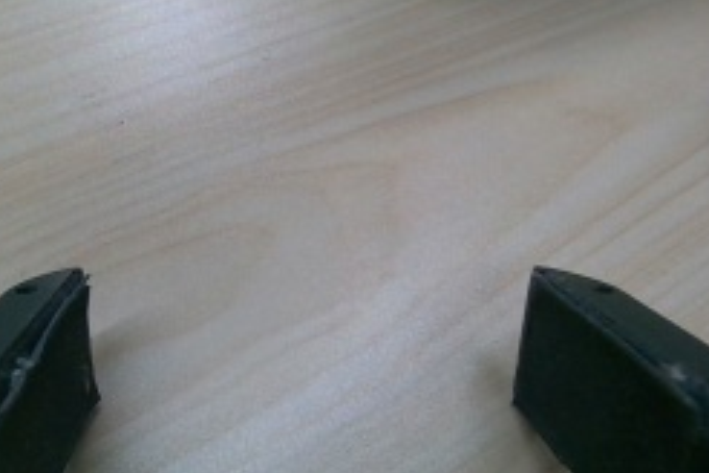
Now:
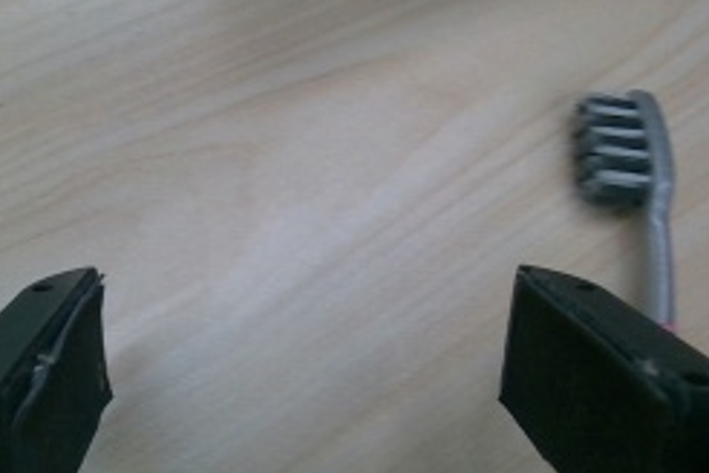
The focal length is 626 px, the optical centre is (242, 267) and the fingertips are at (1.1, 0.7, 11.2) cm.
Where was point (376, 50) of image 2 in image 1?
[519, 74]
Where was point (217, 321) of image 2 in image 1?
[365, 345]
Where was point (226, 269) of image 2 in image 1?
[373, 290]
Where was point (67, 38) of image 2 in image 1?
[192, 62]
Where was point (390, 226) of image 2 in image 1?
[559, 249]
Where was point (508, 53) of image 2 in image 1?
[666, 77]
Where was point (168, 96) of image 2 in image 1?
[300, 116]
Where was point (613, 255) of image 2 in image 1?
out of view
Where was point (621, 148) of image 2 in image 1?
out of view
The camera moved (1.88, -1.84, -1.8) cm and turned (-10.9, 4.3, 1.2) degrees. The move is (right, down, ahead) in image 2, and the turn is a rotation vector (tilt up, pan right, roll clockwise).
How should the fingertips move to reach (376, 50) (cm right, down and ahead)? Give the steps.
Same point in image 1: (519, 74)
Lens distortion: small
Corrected for the turn = (519, 74) rotated by (10.9, -4.3, -1.2) degrees = (479, -64)
Disparity in y = -64 - 50 = -114 px
Pixels from centre = -64 - 267 = -331 px
Depth = (focal length * move down - pixels from centre * move ahead) / disparity = (626 * (-1.84) - (-331) * (-1.8)) / (-114) = (-1151.84 - 595.8) / (-114) = -1747.64 / (-114) = 15.3 cm
Right of the camera = (x - centre x) * depth / focal length = (376 - 242) * 15.3 / 626 = 3.3 cm
Down from the camera = (y - centre y) * depth / focal length = (50 - 267) * 15.3 / 626 = -5.3 cm
Offset = (right, down, depth) - fingertips = (3.3, -5.3, 15.3) - (1.1, 0.7, 11.2) = (2.2, -6.0, 4.1) cm
Between the fingers? no
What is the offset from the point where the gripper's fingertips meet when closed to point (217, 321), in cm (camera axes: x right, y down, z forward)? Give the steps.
Same point in image 1: (365, 345)
Lens distortion: small
Corrected for the turn = (365, 345) rotated by (10.9, -4.3, -1.2) degrees = (317, 223)
Disparity in x = 317 - 217 = 100 px
Pixels from centre = 317 - 242 = 75 px
Depth = (focal length * move right - pixels from centre * move ahead) / disparity = (626 * 1.88 - 75 * (-1.8)) / 100 = (1176.88 - (-135)) / 100 = 1311.88 / 100 = 13.1 cm
Right of the camera = (x - centre x) * depth / focal length = (217 - 242) * 13.1 / 626 = -0.5 cm
Down from the camera = (y - centre y) * depth / focal length = (321 - 267) * 13.1 / 626 = 1.1 cm
Offset = (right, down, depth) - fingertips = (-0.5, 1.1, 13.1) - (1.1, 0.7, 11.2) = (-1.6, 0.4, 1.9) cm
Between the fingers? no
